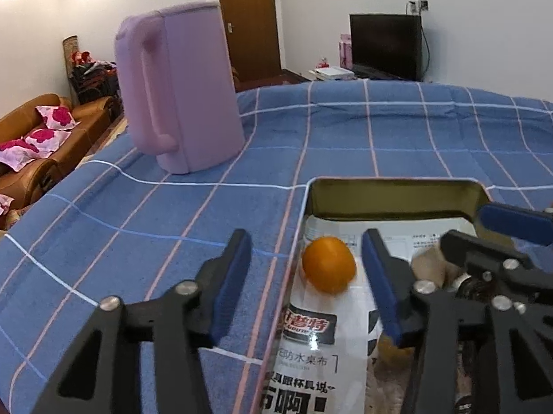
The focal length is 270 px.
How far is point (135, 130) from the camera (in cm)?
24.2
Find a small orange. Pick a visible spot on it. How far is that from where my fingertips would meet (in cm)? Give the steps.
Where the fingertips would meet: pixel (304, 237), depth ≈ 13.1 cm
Small orange: pixel (328, 261), depth ≈ 16.6 cm
Forward = object depth - fingertip depth = 16.6 - 13.1 = 3.5 cm
Right of the fingertips ≈ 1.5 cm
Down from the fingertips ≈ 2.6 cm
Distance = √(forward² + right² + down²) = √(3.5² + 1.5² + 2.6²) = 4.6 cm
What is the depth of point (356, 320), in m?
0.152
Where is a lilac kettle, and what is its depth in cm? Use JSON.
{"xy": [175, 80], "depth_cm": 27.9}
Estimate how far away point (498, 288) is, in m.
0.079
